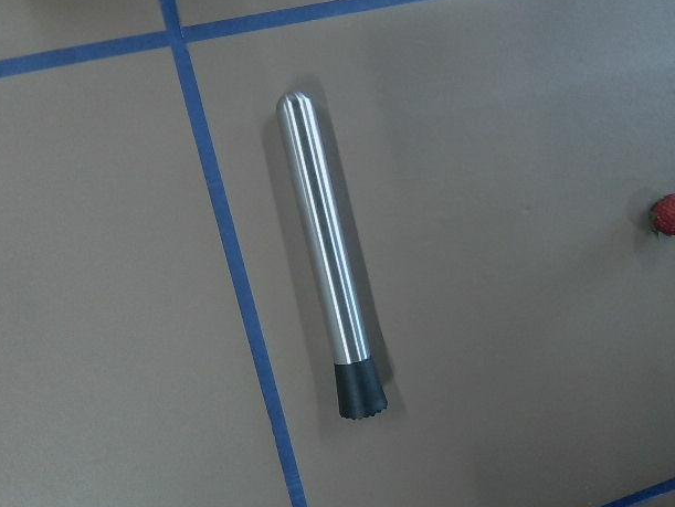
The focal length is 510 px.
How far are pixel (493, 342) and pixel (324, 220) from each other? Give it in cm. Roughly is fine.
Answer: 15cm
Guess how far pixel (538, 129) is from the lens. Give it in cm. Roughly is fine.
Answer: 36cm
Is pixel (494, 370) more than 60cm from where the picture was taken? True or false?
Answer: false
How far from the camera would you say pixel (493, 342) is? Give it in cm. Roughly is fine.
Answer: 36cm
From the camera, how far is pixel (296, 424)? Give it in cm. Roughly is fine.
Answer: 34cm
